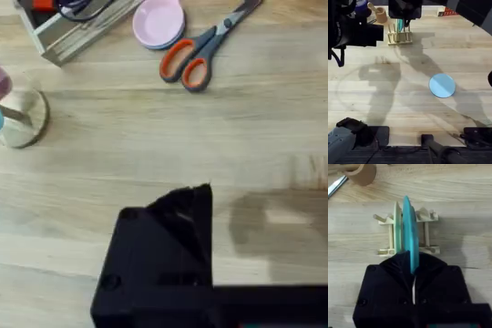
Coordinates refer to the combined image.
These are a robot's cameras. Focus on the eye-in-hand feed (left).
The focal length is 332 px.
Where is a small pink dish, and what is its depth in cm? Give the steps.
Position in the image: (157, 22)
Endpoints: (132, 24), (184, 24)
Span in the image = 184 - 132 = 52 px
True span ≈ 8.0 cm
Depth = focal length * true span / span in the image = 332 * 8.0 / 52 = 51.1 cm
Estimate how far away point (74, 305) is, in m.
0.466
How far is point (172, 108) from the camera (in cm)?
47.6
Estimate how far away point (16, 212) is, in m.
0.511
